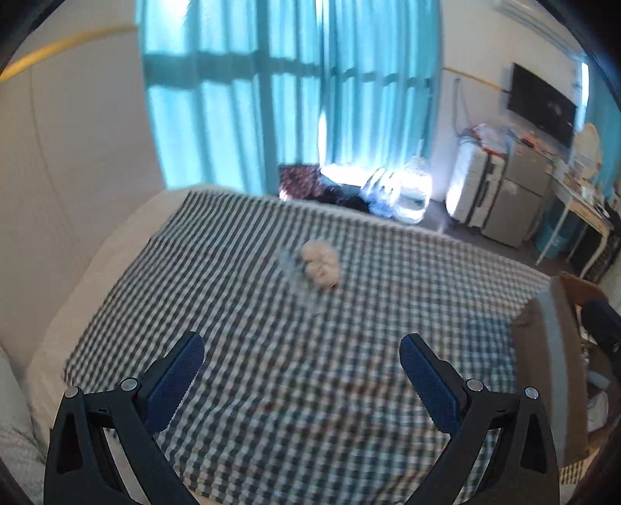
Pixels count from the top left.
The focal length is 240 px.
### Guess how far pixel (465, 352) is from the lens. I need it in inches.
11.0 in.

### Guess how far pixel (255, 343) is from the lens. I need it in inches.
12.4 in.

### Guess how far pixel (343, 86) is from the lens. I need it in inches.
58.4 in.

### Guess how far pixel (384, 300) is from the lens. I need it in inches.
14.1 in.

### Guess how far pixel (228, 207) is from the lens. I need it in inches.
20.2 in.

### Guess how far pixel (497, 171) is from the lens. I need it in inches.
41.1 in.

